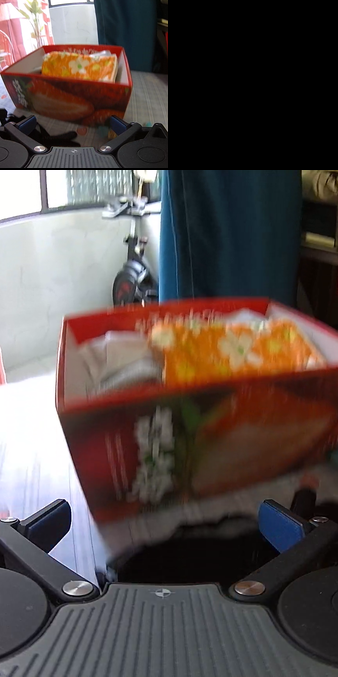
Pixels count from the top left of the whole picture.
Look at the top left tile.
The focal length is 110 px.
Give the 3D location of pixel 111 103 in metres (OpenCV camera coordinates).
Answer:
(0.048, 0.034, 0.190)

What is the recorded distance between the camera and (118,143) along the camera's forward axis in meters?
0.062

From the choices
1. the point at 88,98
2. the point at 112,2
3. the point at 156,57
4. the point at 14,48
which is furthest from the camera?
the point at 14,48

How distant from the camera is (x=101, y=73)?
0.860 ft

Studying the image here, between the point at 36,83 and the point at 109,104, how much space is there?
147 mm

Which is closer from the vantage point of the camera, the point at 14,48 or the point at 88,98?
the point at 88,98

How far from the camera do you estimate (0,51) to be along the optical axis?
0.516m

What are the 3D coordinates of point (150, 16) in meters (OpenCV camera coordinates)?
(0.275, -0.272, 0.333)

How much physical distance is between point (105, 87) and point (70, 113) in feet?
0.353

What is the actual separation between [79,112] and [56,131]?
78mm

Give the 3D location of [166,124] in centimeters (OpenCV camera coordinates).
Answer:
(23.1, 10.5, 23.0)

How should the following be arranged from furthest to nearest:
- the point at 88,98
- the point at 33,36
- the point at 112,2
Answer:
the point at 33,36
the point at 112,2
the point at 88,98

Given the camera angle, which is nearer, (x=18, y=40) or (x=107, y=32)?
(x=107, y=32)

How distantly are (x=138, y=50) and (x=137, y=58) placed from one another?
0.134ft

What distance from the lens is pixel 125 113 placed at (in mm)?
280

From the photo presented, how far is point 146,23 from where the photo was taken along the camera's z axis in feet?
1.181

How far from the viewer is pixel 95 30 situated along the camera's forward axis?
75.48 inches

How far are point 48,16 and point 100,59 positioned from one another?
924mm

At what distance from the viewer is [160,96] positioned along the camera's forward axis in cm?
32.5

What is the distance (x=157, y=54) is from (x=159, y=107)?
0.293 metres

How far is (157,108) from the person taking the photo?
11.12 inches

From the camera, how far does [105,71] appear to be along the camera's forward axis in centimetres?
26.0

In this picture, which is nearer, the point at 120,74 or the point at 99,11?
the point at 120,74
